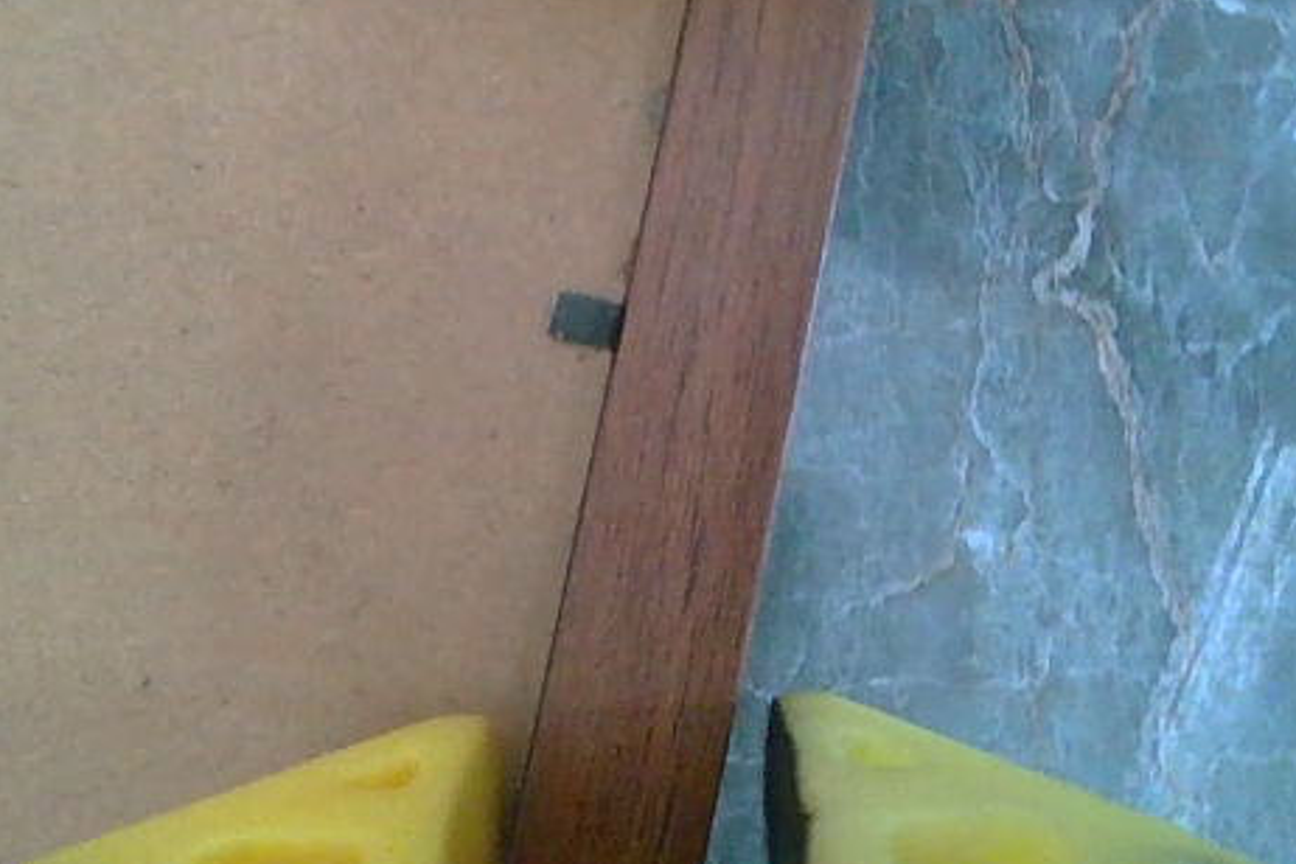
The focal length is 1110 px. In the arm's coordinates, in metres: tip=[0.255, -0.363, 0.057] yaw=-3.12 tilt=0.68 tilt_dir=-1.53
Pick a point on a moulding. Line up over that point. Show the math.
Moulding: at (739, 237)
Going straight down, the gripper lands at: (643, 742)
Error right in the image ≈ 0.010 m
Error up in the image ≈ 0.049 m
Image right, in the arm's axes = (cos(yaw), sin(yaw)) = (cos(-3.12), sin(-3.12)) = (-1.000, -0.022)
Image up, in the arm's axes = (-sin(yaw), cos(yaw)) = (0.022, -1.000)
Move = error right × image right + error up × image up = 0.010 × (-1.000, -0.022) + 0.049 × (0.022, -1.000) = (-0.009, -0.049) m
New position = tip + move = (0.255, -0.363) + (-0.009, -0.049) = (0.246, -0.412) m
Distance to move = √((-0.009)² + (-0.049)²) = 0.050 m
Lined up already (within 0.02 m)? 0.050 ≥ 0.02, so no
